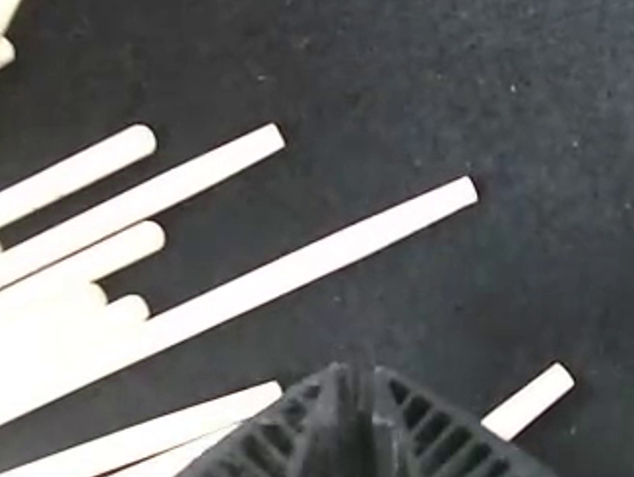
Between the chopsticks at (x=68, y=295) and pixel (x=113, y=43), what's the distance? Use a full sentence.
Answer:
A straight line from the chopsticks at (x=68, y=295) to pixel (x=113, y=43) would be 4.9 cm long.
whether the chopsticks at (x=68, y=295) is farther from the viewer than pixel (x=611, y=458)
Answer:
Yes
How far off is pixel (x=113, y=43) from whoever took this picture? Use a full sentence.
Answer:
The depth of pixel (x=113, y=43) is 17.7 cm.
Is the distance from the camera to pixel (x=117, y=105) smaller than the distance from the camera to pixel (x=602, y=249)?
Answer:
No
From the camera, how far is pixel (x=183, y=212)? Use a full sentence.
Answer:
Along the camera's viewing axis, pixel (x=183, y=212) is 16.6 cm out.
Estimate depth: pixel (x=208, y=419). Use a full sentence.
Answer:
Pixel (x=208, y=419) is at a depth of 15.6 cm.
